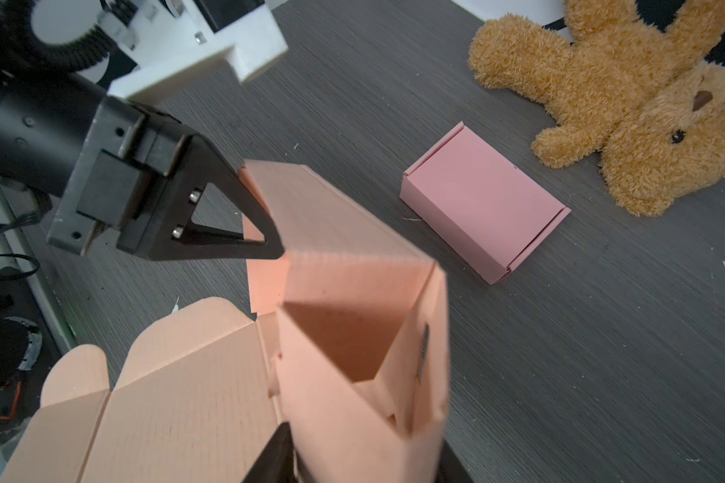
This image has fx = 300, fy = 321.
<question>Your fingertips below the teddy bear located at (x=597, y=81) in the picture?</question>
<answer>yes</answer>
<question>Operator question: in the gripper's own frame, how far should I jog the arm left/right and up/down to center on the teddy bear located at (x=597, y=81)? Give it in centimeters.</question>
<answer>28.3 right, 11.3 up</answer>
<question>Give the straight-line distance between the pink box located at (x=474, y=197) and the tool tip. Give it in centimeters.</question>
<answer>29.2</answer>
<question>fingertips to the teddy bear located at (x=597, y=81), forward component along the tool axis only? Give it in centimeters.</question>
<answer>33.1</answer>
